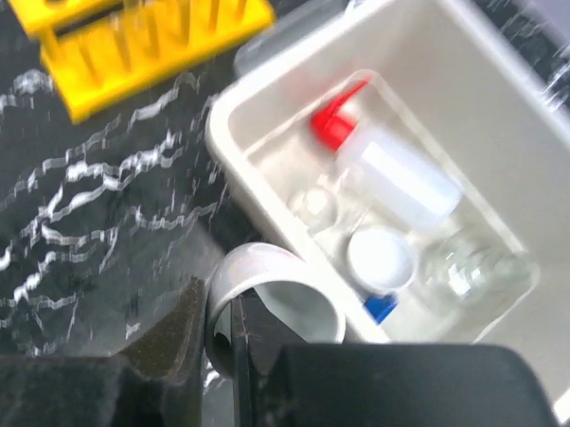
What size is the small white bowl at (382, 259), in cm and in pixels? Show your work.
Real size ≈ 7.0 cm
Opposite edges: (358, 230), (401, 287)
Size in pixels = √((401 − 358)² + (287 − 230)²) = 71 px
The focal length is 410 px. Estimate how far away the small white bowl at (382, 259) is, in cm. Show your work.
Distance from the camera = focal length × real size ÷ size in pixels = 410 × 7.0 ÷ 71 = 40.4 cm
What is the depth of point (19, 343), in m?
0.365
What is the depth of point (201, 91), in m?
0.421
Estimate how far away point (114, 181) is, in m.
0.397
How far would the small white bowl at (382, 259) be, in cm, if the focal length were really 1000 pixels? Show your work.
Distance from the camera = focal length × real size ÷ size in pixels = 1000 × 7.0 ÷ 71 = 98.6 cm
